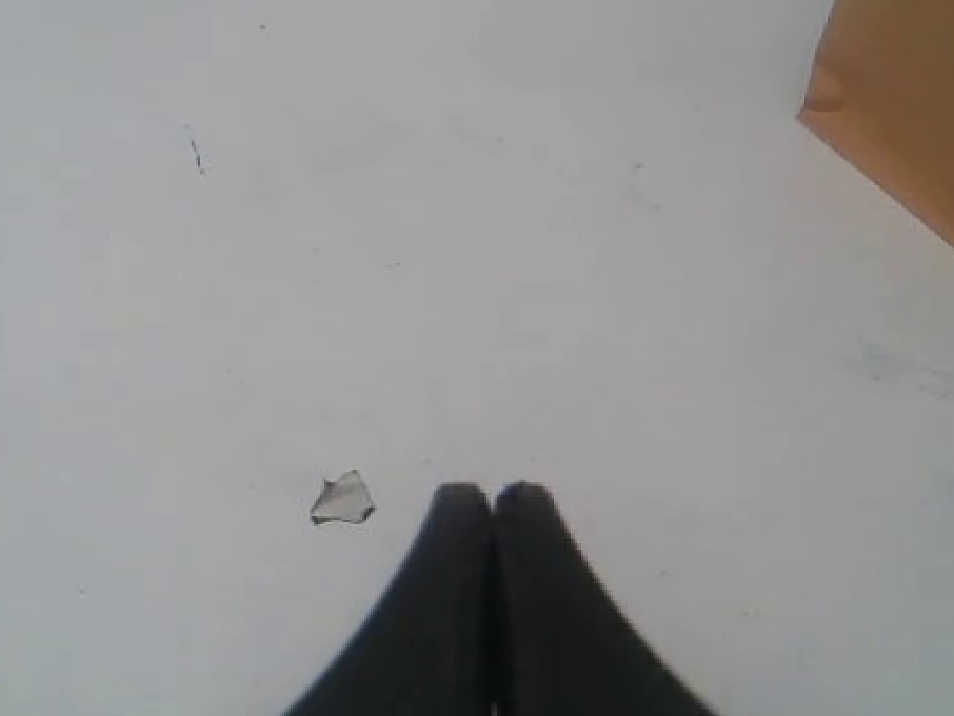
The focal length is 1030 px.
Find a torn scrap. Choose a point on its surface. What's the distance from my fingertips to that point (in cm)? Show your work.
Where the fingertips would meet: at (490, 559), depth ≈ 12.0 cm
Torn scrap: at (342, 504), depth ≈ 35.1 cm
Ahead = object depth - fingertip depth = 35.1 - 12.0 = 23.1 cm
Right of the fingertips ≈ -4.7 cm
Down from the fingertips ≈ 4.3 cm
Distance = √(ahead² + right² + down²) = √(23.1² + (-4.7)² + 4.3²) = 24.0 cm
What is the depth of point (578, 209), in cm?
50.4
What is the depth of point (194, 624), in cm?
31.1
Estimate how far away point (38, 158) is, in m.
0.49
